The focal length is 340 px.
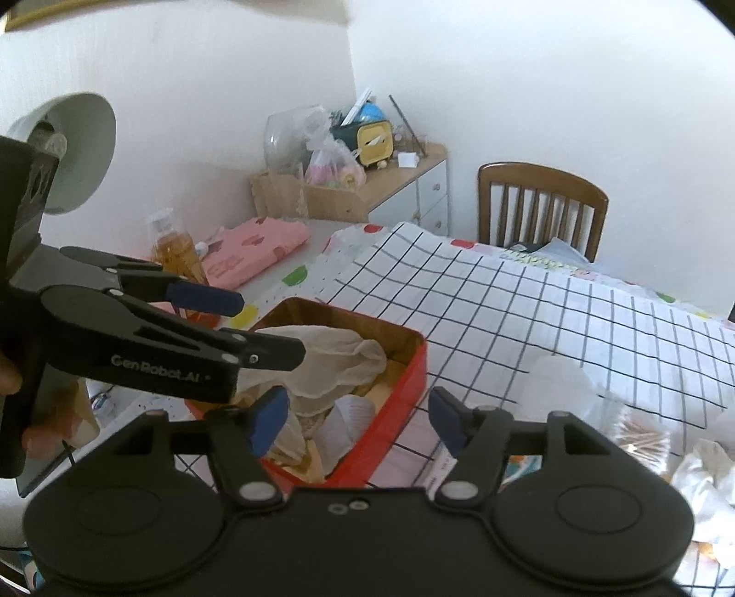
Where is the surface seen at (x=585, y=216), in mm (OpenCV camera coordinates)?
(694, -302, 862)

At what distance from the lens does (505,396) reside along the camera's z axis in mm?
327

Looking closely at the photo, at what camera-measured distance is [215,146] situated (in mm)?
718

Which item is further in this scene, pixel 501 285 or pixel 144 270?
pixel 501 285

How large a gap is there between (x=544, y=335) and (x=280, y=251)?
0.46m

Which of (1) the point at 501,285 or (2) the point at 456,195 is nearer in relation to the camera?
(1) the point at 501,285

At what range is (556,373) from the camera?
0.34m

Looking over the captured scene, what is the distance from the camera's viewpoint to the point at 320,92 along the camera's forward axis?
96.0cm

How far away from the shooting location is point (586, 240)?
89.9 centimetres

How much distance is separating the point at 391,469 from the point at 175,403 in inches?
10.53

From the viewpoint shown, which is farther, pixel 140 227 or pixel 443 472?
pixel 140 227

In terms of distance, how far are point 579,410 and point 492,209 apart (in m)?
0.96

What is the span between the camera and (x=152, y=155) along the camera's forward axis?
58.6cm

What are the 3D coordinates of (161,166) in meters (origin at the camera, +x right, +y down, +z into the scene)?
(-0.438, -0.326, 0.613)

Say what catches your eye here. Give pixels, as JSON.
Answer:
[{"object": "red tin box", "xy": [404, 368]}]

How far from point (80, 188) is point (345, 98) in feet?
3.45

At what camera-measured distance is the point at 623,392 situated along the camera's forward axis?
11.56 inches

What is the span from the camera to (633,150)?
0.73 metres
